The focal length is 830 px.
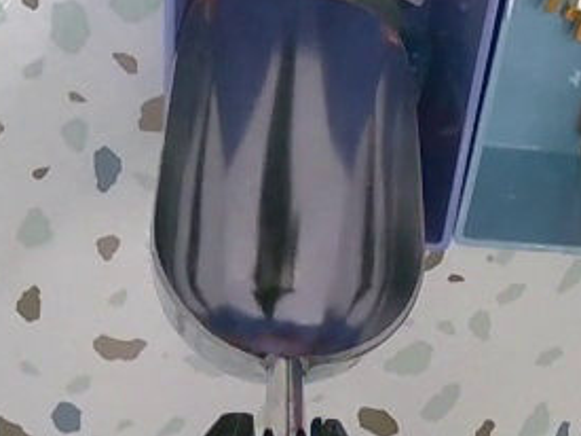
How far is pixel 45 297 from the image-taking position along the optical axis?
0.986ft

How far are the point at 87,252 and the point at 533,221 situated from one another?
154 mm

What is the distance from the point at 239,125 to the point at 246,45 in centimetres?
2.0

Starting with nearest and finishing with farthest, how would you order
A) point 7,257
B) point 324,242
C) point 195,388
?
point 324,242, point 7,257, point 195,388

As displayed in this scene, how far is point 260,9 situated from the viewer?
177 mm

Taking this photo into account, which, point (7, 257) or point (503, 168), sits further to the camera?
point (7, 257)

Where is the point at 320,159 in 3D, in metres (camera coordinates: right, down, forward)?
(0.006, -0.011, 0.161)

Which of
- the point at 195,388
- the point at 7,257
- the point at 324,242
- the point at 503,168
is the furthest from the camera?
the point at 195,388

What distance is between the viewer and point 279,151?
160 mm

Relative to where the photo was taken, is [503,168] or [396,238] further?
[503,168]

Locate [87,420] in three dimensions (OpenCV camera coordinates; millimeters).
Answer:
(-81, 81, 326)

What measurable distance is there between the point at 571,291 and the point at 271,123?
0.190 m

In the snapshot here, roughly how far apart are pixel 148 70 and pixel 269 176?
4.76 inches

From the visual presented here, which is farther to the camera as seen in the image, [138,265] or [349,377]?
[349,377]

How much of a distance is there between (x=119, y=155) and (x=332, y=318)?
148 millimetres

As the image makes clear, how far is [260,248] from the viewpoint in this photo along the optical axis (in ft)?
0.501

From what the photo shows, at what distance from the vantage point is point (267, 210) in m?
0.156

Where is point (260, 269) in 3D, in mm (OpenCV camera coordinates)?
(-5, 10, 151)

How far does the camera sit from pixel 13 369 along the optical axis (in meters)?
0.314

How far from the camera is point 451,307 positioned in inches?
12.20

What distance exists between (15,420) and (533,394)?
0.687 ft

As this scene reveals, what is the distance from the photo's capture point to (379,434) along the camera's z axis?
1.104 ft

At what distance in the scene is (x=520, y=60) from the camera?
0.865 feet
